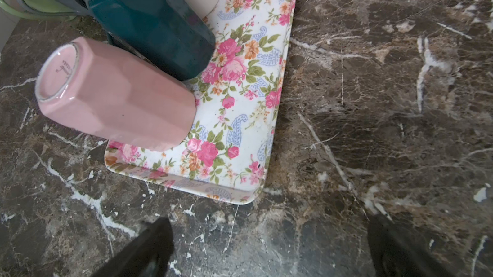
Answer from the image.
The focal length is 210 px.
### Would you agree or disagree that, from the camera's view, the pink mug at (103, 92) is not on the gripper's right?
agree

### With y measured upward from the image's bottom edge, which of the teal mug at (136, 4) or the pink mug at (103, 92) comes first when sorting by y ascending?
the pink mug

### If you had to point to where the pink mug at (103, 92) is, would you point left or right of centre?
left

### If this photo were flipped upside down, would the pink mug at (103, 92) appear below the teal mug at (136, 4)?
no

